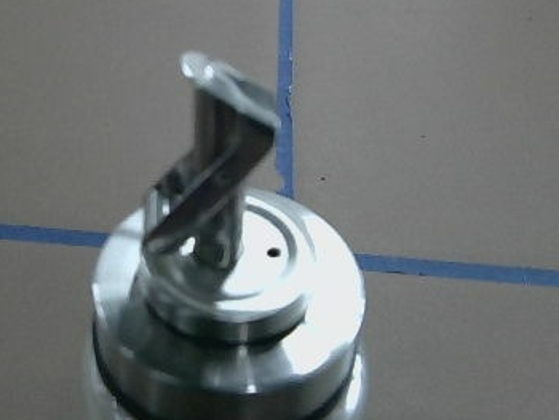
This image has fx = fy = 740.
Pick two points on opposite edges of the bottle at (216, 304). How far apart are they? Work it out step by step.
Real span ≈ 4.9 cm
Endpoints: (94, 303), (362, 307)
Span in pixels = √((362 − 94)² + (307 − 303)²) = 268 px
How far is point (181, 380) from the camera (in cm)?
12.4
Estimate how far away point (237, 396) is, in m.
0.123
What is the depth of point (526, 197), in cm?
39.4
